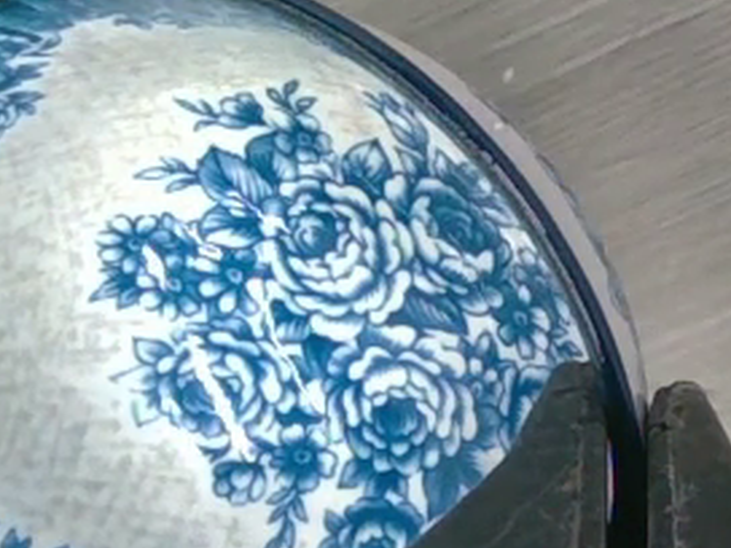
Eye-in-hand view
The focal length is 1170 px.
**I'd like the distance from the camera to point <692, 436>. [m]**
0.114

**Between point <393, 329> and point <673, 264>, what's the distance in m?**
0.181

**Which lies at the greater depth: point <673, 264> or point <393, 329>?**
point <673, 264>

